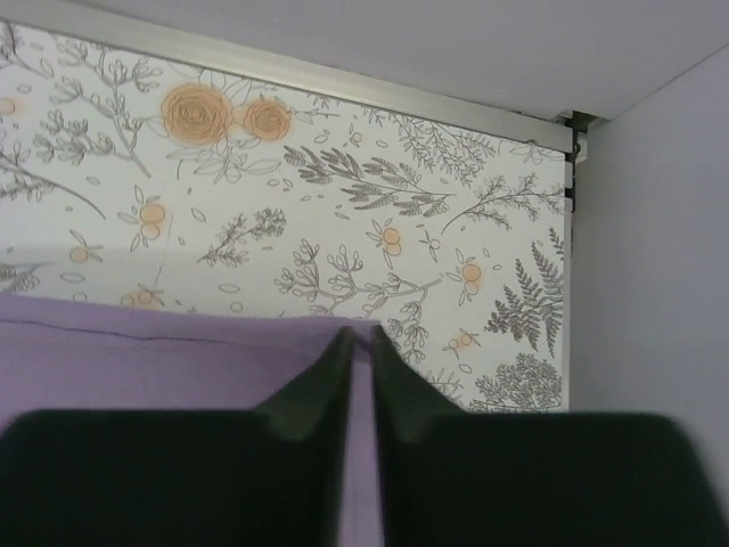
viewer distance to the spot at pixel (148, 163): 9.9 in
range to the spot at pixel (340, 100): 11.3 in
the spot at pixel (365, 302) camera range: 10.6 in
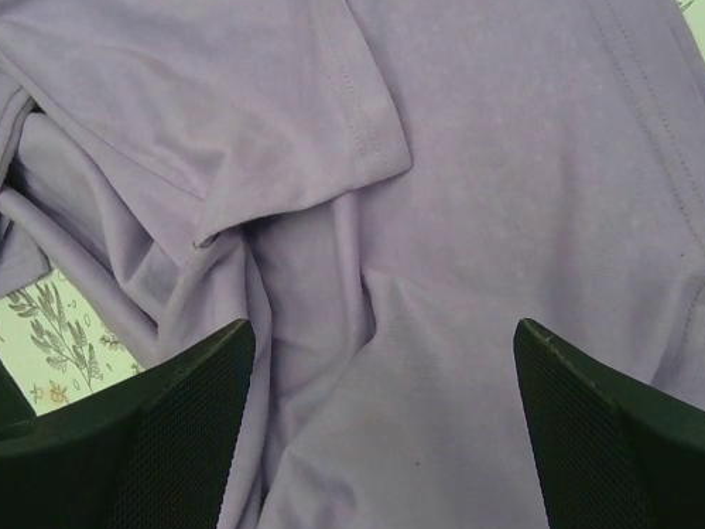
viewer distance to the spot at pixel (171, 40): 11.2 in
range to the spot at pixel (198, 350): 4.8 in
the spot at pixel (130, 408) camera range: 3.5 in
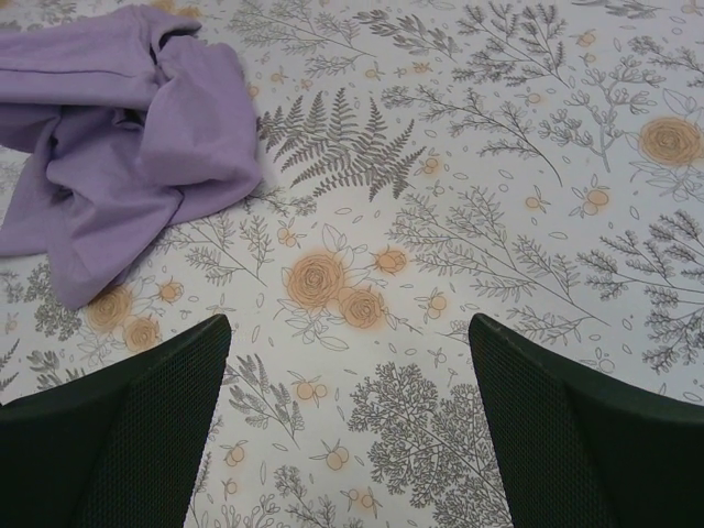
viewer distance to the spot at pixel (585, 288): 10.8 in
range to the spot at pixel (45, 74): 12.1 in
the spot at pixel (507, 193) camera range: 12.1 in
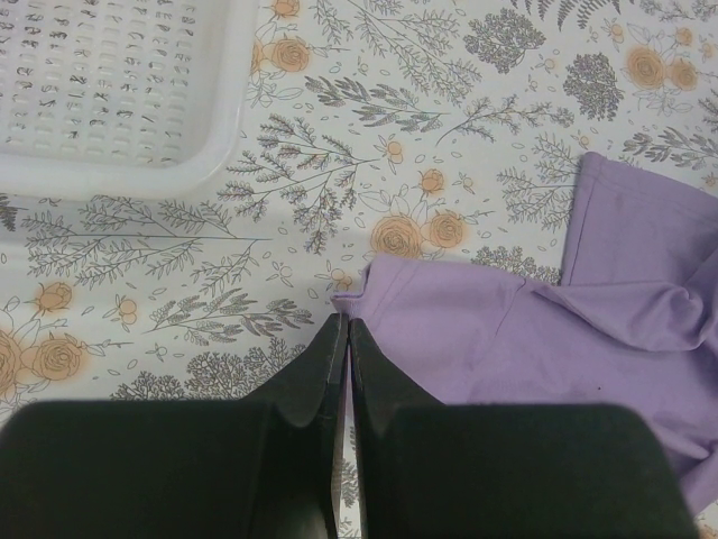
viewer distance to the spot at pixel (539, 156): 14.2 in
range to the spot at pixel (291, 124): 12.7 in
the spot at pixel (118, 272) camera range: 11.4 in
